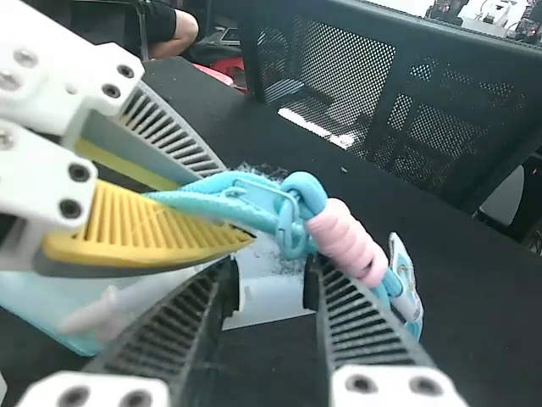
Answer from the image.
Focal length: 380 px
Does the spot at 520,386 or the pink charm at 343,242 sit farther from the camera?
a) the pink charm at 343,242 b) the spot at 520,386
b

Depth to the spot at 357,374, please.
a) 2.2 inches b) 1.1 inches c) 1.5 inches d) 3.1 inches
d

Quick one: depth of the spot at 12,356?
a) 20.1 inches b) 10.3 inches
b

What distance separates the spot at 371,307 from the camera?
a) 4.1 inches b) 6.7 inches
a

